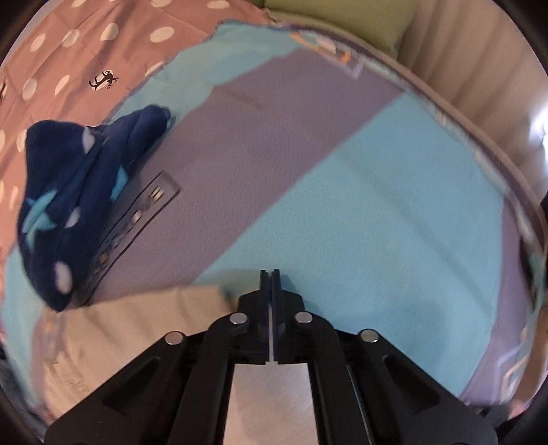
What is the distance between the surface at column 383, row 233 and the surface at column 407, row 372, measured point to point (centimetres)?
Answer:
My estimate is 11.1 centimetres.
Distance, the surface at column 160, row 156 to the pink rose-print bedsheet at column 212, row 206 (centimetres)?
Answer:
No pink rose-print bedsheet in view, so I can't say.
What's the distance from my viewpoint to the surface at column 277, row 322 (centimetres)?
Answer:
Roughly 8.0 centimetres.
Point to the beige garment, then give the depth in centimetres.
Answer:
column 136, row 328, 11.6 centimetres
